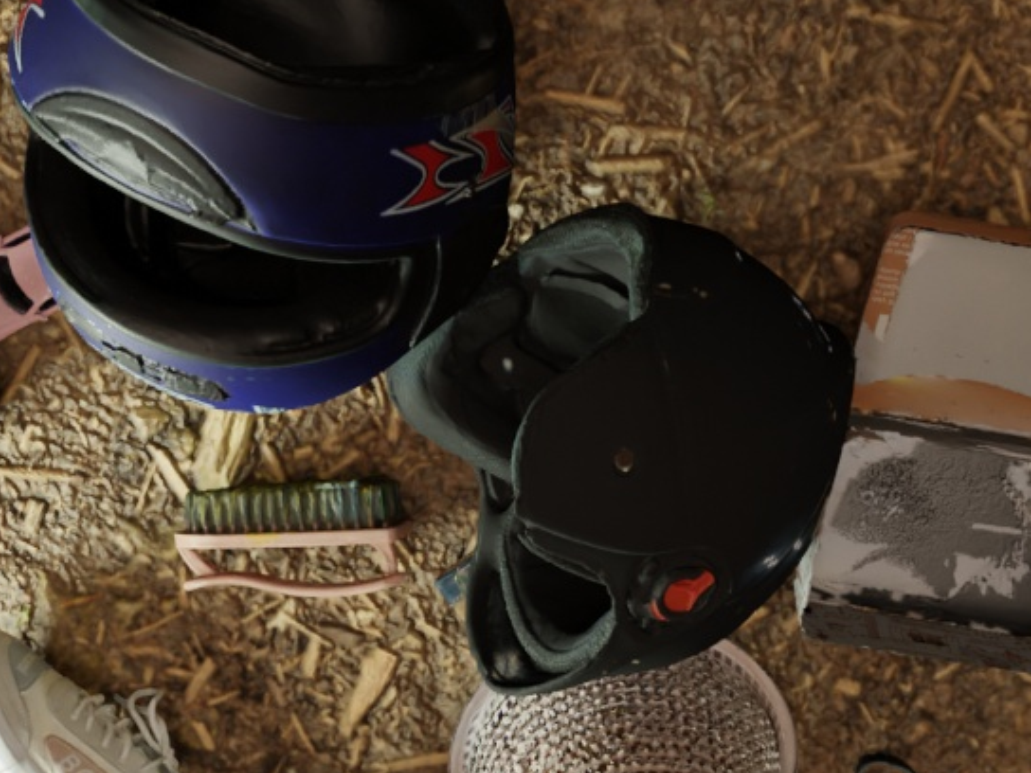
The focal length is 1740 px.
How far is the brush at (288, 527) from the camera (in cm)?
107.7
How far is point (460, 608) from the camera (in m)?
1.084
